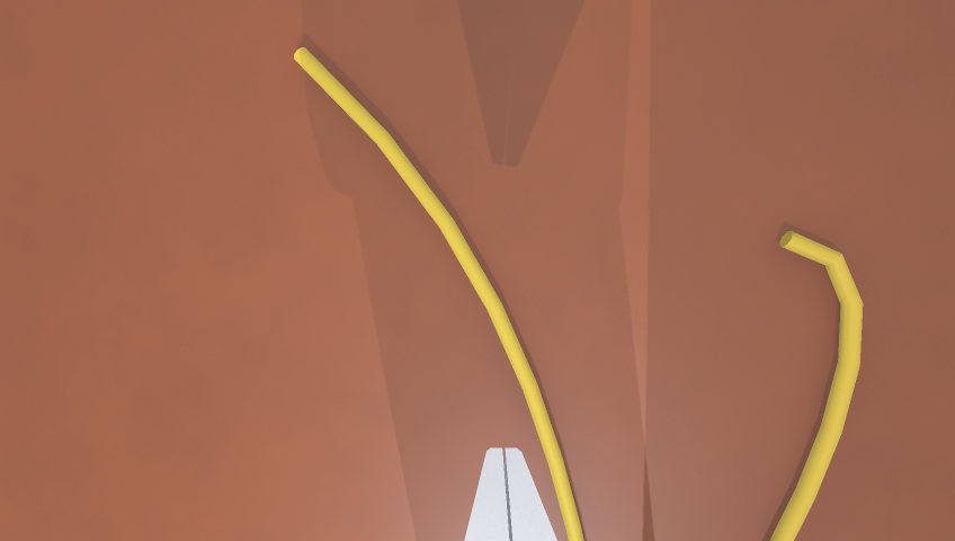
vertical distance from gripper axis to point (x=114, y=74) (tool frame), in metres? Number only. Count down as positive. -0.090
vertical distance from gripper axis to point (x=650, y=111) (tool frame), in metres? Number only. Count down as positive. -0.079
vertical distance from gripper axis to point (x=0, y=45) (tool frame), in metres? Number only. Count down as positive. -0.102
